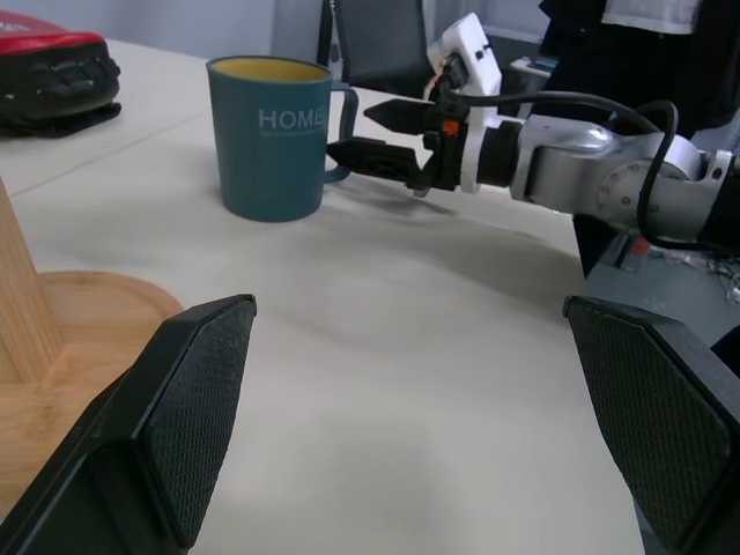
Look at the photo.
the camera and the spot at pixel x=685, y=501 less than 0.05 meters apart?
No.
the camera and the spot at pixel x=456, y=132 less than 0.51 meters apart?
Yes.
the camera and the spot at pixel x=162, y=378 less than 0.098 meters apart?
Yes.
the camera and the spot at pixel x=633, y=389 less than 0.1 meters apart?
Yes.
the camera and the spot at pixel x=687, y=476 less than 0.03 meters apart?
No.
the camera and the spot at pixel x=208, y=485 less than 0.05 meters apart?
No.
